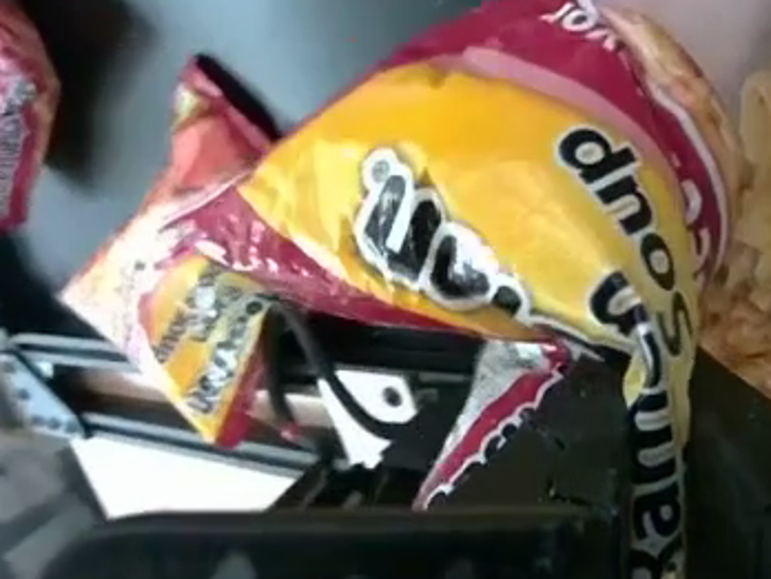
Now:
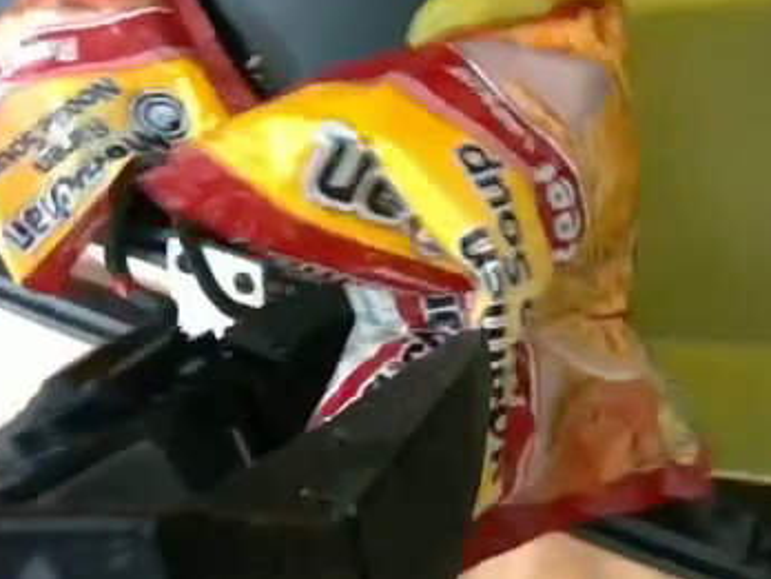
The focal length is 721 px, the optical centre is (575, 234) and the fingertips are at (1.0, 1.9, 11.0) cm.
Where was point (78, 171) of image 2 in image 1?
[229, 334]
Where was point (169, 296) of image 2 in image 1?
[331, 427]
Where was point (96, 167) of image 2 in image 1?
[242, 326]
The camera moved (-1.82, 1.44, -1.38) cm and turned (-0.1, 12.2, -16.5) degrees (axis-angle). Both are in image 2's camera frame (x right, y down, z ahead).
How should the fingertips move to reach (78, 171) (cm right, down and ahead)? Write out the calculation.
Same point in image 1: (229, 334)
Lens distortion: small
With the camera's turn undone = (229, 334) rotated by (0.1, -12.2, 16.5) degrees = (0, 206)
Shift in x = 0 - 78 = -78 px
Pixels from centre = 0 - 575 = -575 px
Depth = (focal length · move right - pixels from centre · move ahead) / shift = (721 · (-1.82) - (-575) · (-1.38)) / (-78) = (-1312.22 - 793.5) / (-78) = -2105.72 / (-78) = 27.0 cm
Right of the camera ≈ -18.9 cm
Down from the camera ≈ -2.4 cm
From the fingertips = (right, down, depth) - fingertips = (-18.9, -2.4, 27.0) - (1.0, 1.9, 11.0) = (-19.9, -4.3, 16.0) cm
Would the fingertips close on that exact spot? no
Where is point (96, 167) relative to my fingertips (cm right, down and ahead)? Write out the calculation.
Same point in image 1: (242, 326)
Lens distortion: small
With the camera's turn undone = (242, 326) rotated by (0.1, -12.2, 16.5) degrees = (19, 201)
Shift in x = 19 - 96 = -77 px
Pixels from centre = 19 - 575 = -556 px
Depth = (focal length · move right - pixels from centre · move ahead) / shift = (721 · (-1.82) - (-556) · (-1.38)) / (-77) = (-1312.22 - 767.28) / (-77) = -2079.5 / (-77) = 27.0 cm
Right of the camera ≈ -18.2 cm
Down from the camera ≈ -2.6 cm
From the fingertips = (right, down, depth) - fingertips = (-18.2, -2.6, 27.0) - (1.0, 1.9, 11.0) = (-19.2, -4.5, 16.0) cm
Would the fingertips close on that exact spot? no
